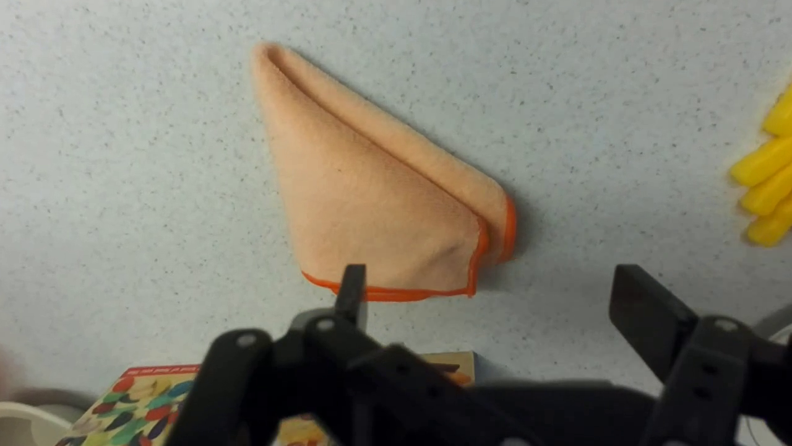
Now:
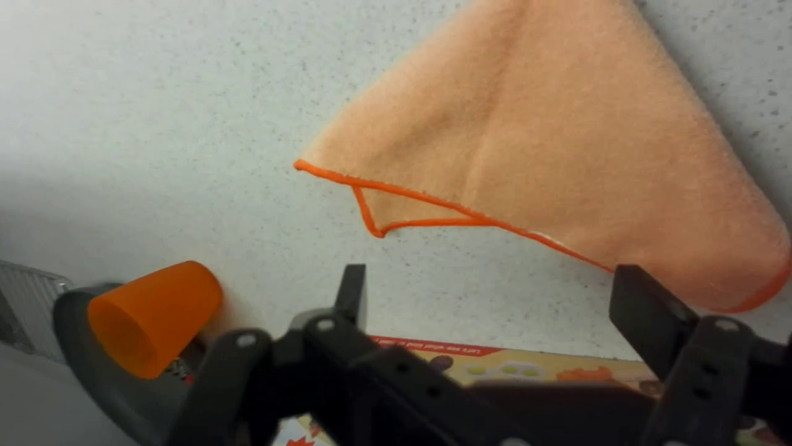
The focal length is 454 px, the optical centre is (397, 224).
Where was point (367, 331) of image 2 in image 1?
[143, 363]
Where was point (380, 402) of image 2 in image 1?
on the gripper
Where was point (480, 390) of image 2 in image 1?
on the gripper
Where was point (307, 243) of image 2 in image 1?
[74, 280]
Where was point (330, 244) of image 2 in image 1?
[98, 280]
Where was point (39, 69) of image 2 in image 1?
out of view
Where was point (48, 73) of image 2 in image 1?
out of view
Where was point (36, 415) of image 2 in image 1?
out of view
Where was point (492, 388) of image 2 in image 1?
on the gripper
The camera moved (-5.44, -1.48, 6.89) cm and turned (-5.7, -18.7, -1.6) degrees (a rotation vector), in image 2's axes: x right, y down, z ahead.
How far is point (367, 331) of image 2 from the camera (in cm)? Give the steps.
Same point in image 1: (143, 363)
Lens distortion: small
Corrected for the turn = (143, 363) rotated by (5.7, 18.7, 1.6) degrees = (314, 298)
Shift in x = 314 − 367 = -53 px
Pixels from centre = 314 − 397 = -83 px
Depth = (focal length × move right − pixels from centre × move ahead) / shift = (454 × (-5.44) − (-83) × 6.89) / (-53) = (-2469.76 − (-571.87)) / (-53) = -1897.89 / (-53) = 35.8 cm
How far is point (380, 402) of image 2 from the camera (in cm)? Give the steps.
Same point in image 1: it moves with the camera, so can't triangulate
Estimated depth ≈ 8.9 cm
